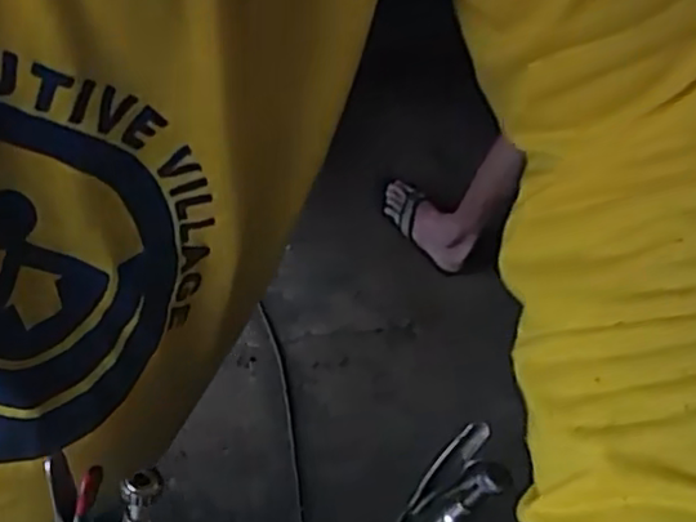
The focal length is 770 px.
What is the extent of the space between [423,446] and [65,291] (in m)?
1.384

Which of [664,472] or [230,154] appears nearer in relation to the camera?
[664,472]

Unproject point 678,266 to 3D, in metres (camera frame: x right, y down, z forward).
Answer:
(0.090, 0.004, 0.257)

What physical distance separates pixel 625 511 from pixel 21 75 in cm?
21.1

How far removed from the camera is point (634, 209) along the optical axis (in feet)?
0.889

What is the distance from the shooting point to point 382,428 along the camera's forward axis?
162.8 cm

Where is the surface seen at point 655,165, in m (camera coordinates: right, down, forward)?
(0.087, -0.026, 0.272)

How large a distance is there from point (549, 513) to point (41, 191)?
19.0 centimetres

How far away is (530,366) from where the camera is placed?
0.945ft

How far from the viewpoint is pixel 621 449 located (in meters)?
0.244

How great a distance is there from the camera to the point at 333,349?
67.61 inches

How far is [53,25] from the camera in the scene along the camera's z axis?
0.202 metres

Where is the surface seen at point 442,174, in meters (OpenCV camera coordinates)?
(0.179, -0.174, 1.811)

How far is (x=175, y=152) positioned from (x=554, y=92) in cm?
12.4

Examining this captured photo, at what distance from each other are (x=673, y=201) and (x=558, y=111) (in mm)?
48

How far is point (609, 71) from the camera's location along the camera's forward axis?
0.900 ft

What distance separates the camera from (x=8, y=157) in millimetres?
225

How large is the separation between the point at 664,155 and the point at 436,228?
4.943ft

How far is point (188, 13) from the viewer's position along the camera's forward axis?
21.7 centimetres
